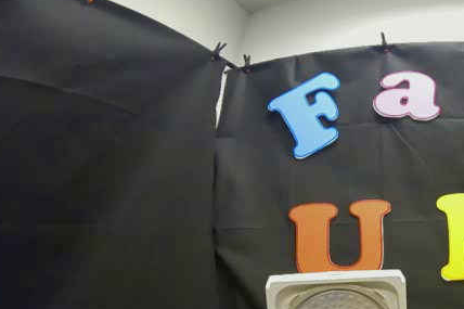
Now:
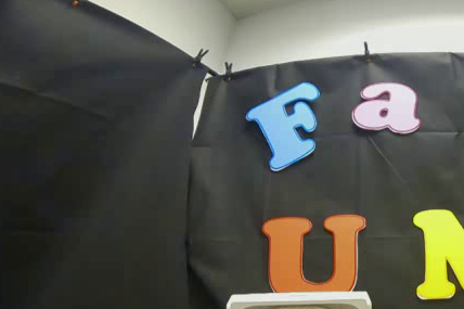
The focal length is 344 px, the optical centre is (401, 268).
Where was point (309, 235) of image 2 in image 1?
[335, 220]
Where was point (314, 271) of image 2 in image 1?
[341, 255]
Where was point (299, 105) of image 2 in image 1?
[320, 95]
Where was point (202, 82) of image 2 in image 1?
[221, 75]
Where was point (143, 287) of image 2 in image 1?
[172, 275]
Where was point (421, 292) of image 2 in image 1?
[445, 273]
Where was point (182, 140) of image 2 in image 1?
[205, 131]
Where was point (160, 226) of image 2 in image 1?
[187, 215]
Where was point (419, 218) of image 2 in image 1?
[441, 202]
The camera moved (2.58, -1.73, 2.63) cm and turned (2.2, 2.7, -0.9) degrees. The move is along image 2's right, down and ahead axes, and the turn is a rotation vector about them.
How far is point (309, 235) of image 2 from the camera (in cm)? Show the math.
Same point in image 1: (335, 220)
Lens distortion: too large to triangulate
Depth ≈ 97.7 cm
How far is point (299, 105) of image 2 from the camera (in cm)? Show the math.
Same point in image 1: (320, 95)
Lens distortion: too large to triangulate
Depth ≈ 98.3 cm
